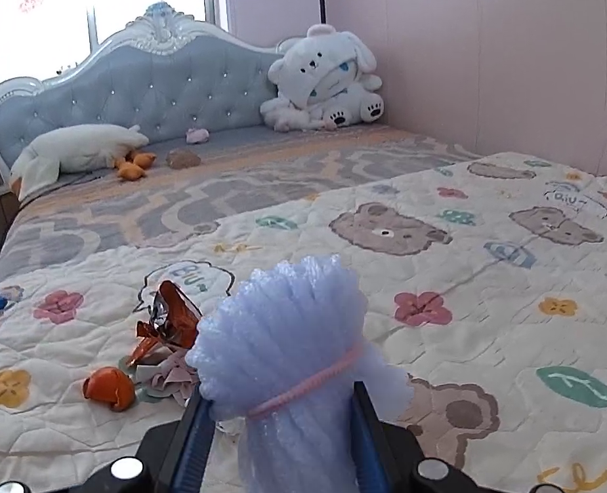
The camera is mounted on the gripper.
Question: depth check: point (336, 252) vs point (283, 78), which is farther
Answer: Point (283, 78).

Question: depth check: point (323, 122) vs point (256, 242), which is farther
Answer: Point (323, 122).

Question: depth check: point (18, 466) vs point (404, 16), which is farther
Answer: Point (404, 16).

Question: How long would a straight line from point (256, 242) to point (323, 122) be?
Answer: 150 cm.

